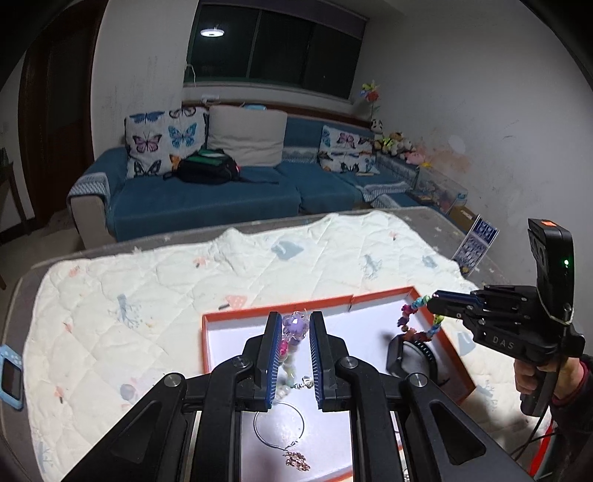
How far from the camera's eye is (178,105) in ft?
4.23

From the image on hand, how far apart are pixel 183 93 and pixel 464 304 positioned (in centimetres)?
241.2

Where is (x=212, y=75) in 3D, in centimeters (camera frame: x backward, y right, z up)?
(-164.4, -86.1, 185.9)

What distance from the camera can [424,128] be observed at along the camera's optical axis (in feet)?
5.59

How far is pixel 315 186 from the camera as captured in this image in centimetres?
147.0

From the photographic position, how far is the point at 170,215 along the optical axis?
0.96 metres

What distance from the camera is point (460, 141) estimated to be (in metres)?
1.43

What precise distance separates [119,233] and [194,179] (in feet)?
1.82

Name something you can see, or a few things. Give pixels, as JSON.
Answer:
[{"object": "chunky colourful bracelet", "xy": [419, 323]}]

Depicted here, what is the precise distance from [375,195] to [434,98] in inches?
51.30

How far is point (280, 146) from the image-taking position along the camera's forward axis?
1650 mm

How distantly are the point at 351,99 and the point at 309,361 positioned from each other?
125.53 inches

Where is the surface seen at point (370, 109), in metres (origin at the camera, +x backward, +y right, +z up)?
(-2.214, 0.872, 1.787)

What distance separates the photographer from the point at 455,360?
232mm

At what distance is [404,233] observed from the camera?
48.7 centimetres

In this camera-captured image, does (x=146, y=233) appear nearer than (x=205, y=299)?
No

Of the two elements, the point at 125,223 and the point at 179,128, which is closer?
the point at 125,223

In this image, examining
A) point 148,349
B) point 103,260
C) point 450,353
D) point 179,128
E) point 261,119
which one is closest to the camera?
point 148,349
